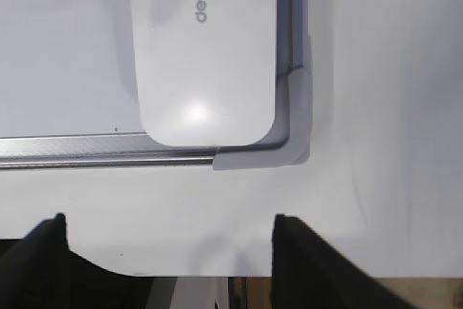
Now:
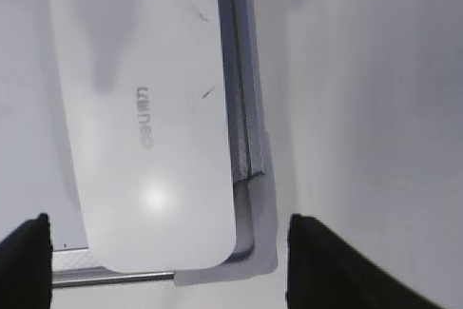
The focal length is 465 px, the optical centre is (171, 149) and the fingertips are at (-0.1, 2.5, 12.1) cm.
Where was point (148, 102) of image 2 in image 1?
out of view
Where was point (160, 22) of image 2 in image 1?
out of view
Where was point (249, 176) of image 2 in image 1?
[290, 69]
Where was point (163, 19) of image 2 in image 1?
out of view
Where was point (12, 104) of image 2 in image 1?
out of view
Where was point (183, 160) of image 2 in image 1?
[233, 36]
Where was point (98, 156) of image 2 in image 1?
[156, 29]
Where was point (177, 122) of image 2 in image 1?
out of view
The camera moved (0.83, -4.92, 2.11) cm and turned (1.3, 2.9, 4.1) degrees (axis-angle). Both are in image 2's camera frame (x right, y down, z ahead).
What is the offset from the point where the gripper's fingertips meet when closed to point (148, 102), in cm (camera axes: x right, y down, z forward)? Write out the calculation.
Same point in image 1: out of view, so can't triangulate
Depth: about 17.5 cm
Right of the camera = (x - centre x) * depth / focal length = (148 - 171) * 17.5 / 465 = -0.9 cm
Down from the camera = (y - centre y) * depth / focal length = (102 - 149) * 17.5 / 465 = -1.8 cm
Offset = (right, down, depth) - fingertips = (-0.9, -1.8, 17.5) - (-0.1, 2.5, 12.1) = (-0.8, -4.3, 5.4) cm
Between the fingers? no
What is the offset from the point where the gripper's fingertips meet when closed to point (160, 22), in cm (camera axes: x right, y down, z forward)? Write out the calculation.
Same point in image 1: out of view, so can't triangulate
Depth: about 17.0 cm
Right of the camera = (x - centre x) * depth / focal length = (160 - 171) * 17.0 / 465 = -0.4 cm
Down from the camera = (y - centre y) * depth / focal length = (22 - 149) * 17.0 / 465 = -4.6 cm
Offset = (right, down, depth) - fingertips = (-0.4, -4.6, 17.0) - (-0.1, 2.5, 12.1) = (-0.3, -7.1, 4.9) cm
Between the fingers? no
